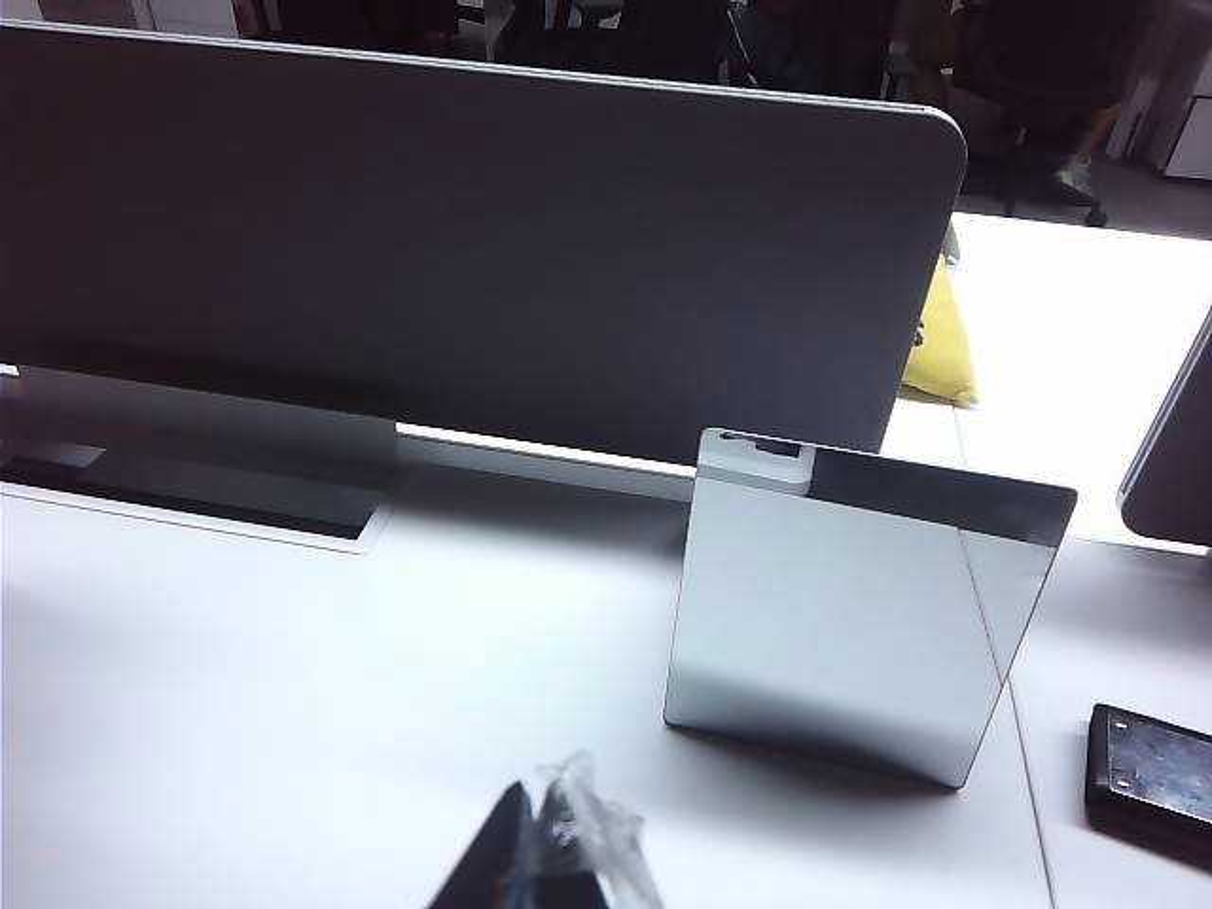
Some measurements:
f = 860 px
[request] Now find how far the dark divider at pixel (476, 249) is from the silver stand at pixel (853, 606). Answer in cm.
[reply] My estimate is 39.8 cm.
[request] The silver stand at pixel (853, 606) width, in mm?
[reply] Approximately 199 mm.
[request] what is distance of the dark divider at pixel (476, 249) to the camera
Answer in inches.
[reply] Approximately 27.0 in.
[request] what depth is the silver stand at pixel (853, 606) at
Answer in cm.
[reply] That's 50.8 cm.
